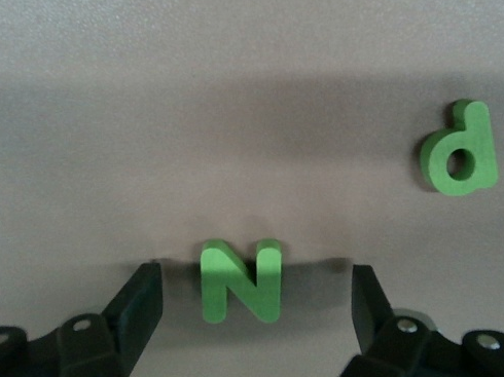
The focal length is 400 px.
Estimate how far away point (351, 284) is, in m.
0.16
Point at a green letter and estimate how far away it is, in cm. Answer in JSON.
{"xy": [223, 271], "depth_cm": 14.5}
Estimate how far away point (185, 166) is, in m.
0.14
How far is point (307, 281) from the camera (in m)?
0.16
